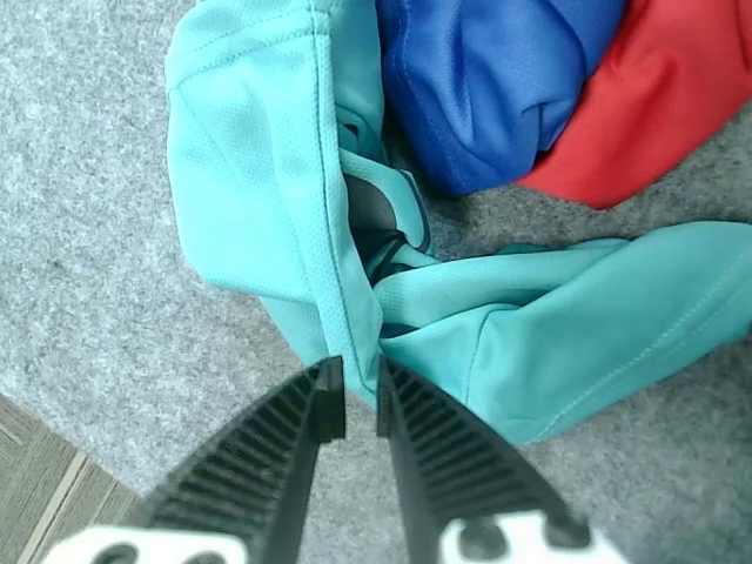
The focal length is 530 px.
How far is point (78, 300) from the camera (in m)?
0.268
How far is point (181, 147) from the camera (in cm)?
19.1
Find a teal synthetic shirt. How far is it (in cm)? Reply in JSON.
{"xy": [296, 217], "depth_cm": 16.1}
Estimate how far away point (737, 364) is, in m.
0.202
